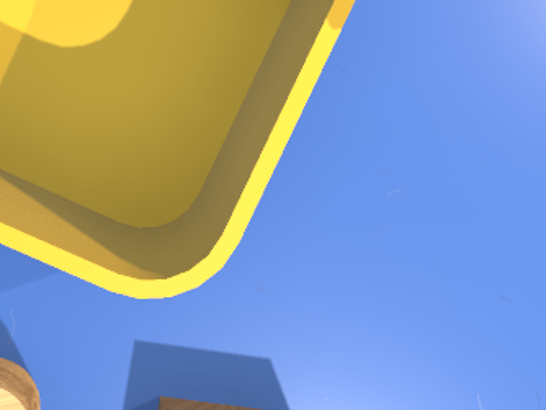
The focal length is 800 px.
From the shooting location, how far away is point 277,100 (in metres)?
0.194

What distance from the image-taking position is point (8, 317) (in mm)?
244

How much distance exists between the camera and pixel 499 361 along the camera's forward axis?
0.275 meters

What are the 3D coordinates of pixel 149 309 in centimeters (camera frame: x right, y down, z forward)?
(-3.9, 3.3, 25.1)

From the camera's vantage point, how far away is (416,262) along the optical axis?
26.4 centimetres

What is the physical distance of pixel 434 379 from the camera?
0.272m

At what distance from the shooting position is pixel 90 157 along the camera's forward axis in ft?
0.777

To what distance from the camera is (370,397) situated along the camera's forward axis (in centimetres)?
26.9

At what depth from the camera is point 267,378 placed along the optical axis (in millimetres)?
262

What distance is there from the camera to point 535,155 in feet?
0.870
